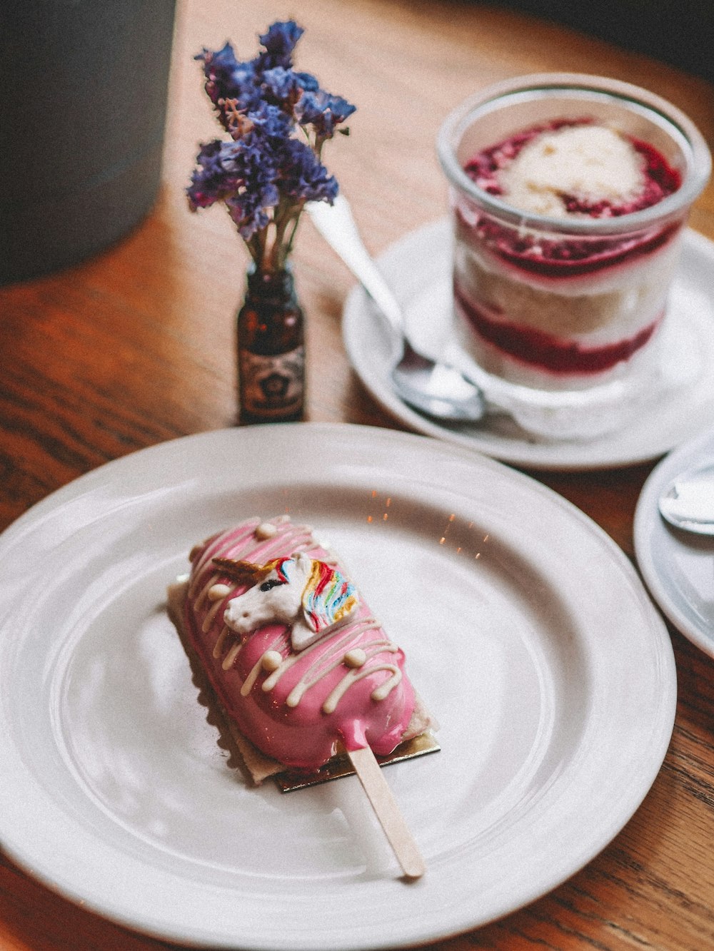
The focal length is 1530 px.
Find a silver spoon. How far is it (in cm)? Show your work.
Position in the image: (410, 364)
Edge pixels: (319, 202), (460, 421)
Size in pixels = sqrt((460 - 319)^2 + (421 - 202)^2) = 260 px
Actual size: about 10.6 cm
Distance from the camera = focal length * actual size / size in pixels = 1530 * 10.6 / 260 = 62.4 cm
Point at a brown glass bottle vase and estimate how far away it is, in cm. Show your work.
Position in the image: (270, 349)
Edge pixels: (270, 271), (270, 421)
Size in pixels = 421 - 271 = 150 px
Actual size: about 5.7 cm
Distance from the camera = focal length * actual size / size in pixels = 1530 * 5.7 / 150 = 58.1 cm
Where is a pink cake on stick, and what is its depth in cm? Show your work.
Position in the image: (297, 663)
Edge pixels: (211, 537), (423, 871)
Size in pixels = sqrt((423 - 211)^2 + (871 - 537)^2) = 396 px
Actual size: about 12.6 cm
Distance from the camera = focal length * actual size / size in pixels = 1530 * 12.6 / 396 = 48.7 cm
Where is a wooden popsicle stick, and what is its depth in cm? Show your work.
Position in the image: (388, 811)
Edge pixels: (357, 750), (419, 877)
Size in pixels = sqrt((419 - 357)^2 + (877 - 750)^2) = 141 px
Actual size: about 4.3 cm
Distance from the camera = focal length * actual size / size in pixels = 1530 * 4.3 / 141 = 46.7 cm
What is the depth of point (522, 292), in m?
0.564
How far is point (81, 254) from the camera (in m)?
0.678
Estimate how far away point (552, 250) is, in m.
0.551
